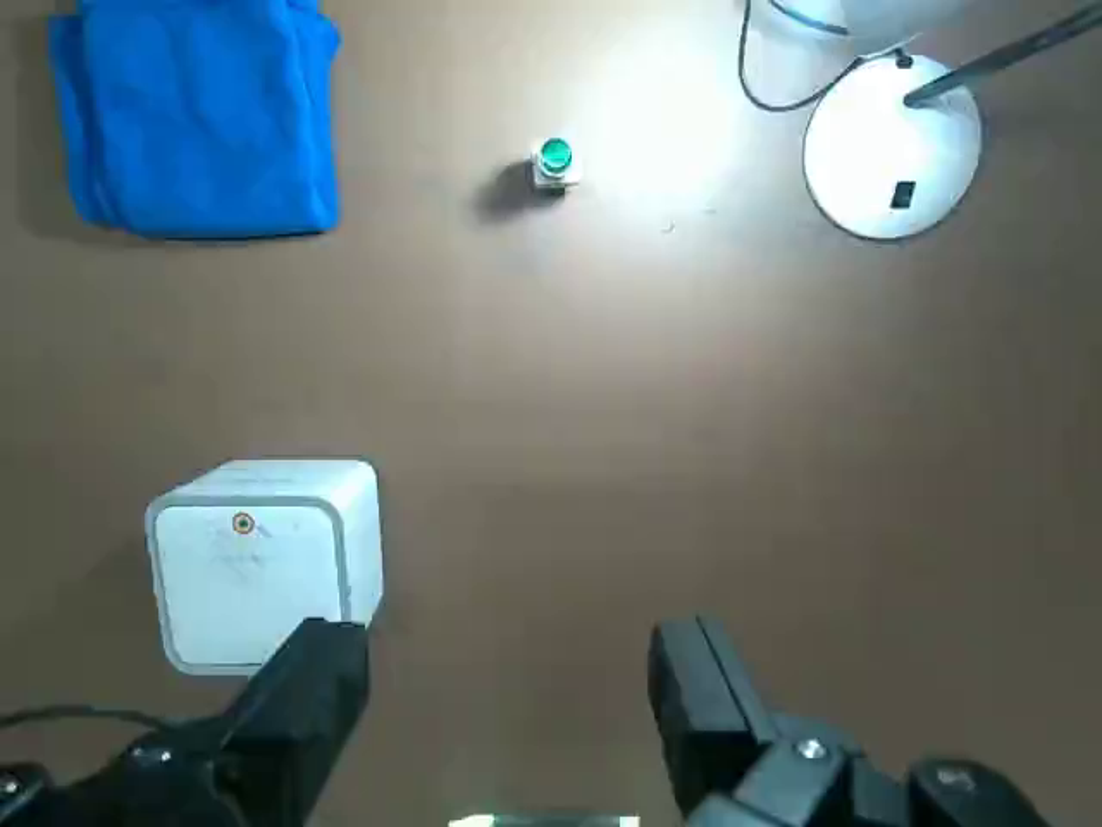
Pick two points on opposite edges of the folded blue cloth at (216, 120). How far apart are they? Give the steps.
Actual size ≈ 21.1 cm
Endpoints: (61, 120), (331, 120)
Size in pixels = 331 - 61 = 270 px
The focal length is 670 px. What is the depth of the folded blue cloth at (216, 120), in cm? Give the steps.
Distance from the camera = focal length · actual size / size in pixels = 670 · 21.1 / 270 = 52.4 cm
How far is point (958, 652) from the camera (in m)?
0.64
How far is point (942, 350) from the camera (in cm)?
57.7
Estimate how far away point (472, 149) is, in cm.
54.3
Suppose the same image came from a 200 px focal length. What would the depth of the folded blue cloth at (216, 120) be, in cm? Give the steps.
Distance from the camera = focal length · actual size / size in pixels = 200 · 21.1 / 270 = 15.6 cm
